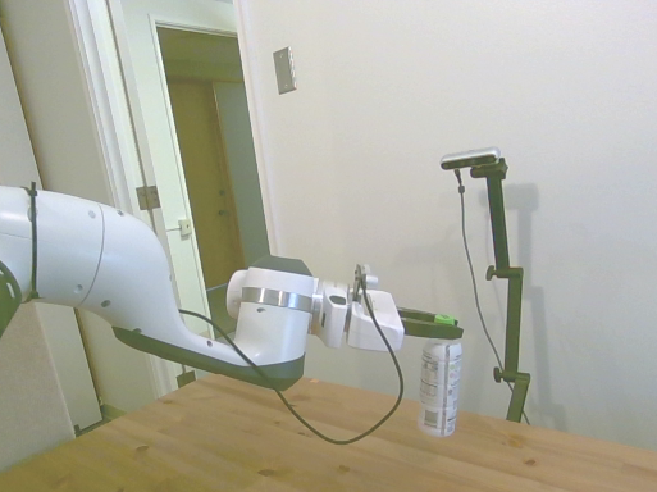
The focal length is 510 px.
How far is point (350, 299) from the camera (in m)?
0.753
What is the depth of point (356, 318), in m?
0.683
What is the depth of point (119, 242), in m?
0.499
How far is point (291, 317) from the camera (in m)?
0.648
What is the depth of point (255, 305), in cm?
65.1
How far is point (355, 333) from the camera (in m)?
0.688
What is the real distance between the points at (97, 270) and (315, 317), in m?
0.331
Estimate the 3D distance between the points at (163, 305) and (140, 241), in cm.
7.2
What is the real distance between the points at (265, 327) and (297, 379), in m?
0.083
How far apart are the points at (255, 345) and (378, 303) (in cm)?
23.3
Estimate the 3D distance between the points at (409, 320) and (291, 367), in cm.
20.0
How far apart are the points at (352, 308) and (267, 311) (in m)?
0.130
